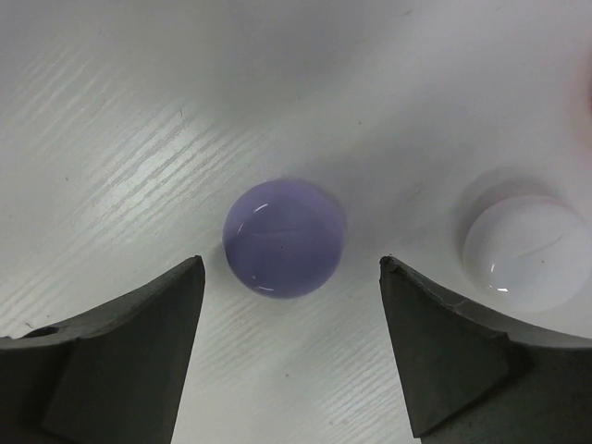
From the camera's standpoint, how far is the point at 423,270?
161mm

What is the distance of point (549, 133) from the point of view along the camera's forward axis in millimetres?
149

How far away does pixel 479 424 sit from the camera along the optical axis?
7.4cm

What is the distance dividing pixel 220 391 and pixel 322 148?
12.5 cm

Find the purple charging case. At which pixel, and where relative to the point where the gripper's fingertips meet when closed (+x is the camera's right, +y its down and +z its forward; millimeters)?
[283,238], offset (-3, -11, -8)

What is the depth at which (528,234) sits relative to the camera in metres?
0.14

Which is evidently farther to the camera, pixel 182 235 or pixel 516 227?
pixel 182 235

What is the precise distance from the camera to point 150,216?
15.8 cm

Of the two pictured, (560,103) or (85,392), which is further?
(560,103)

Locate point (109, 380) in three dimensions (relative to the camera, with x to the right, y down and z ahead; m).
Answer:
(-0.038, 0.032, 0.073)

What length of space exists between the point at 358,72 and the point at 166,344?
0.12 meters

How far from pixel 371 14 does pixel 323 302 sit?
0.400 feet

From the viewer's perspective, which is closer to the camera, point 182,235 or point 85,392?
point 85,392

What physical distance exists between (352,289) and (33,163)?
15.0 cm

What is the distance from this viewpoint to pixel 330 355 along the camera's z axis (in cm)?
17.0

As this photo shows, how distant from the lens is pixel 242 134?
15.1 centimetres

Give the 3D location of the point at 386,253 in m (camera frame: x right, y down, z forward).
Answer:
(0.040, 0.014, 0.160)

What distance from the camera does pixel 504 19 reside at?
141mm
